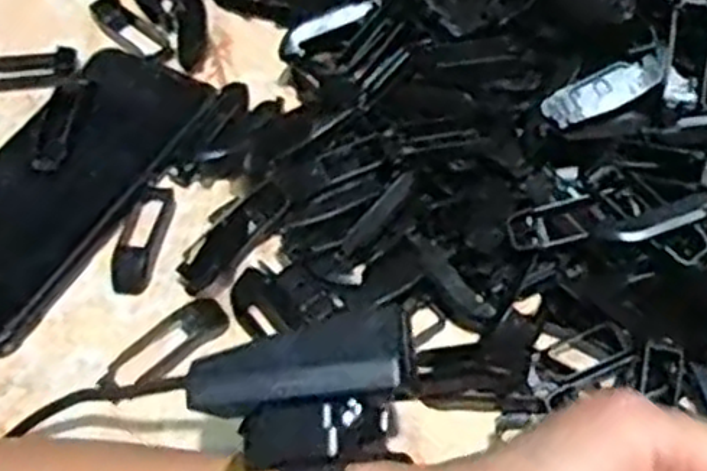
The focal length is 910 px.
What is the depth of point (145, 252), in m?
0.41
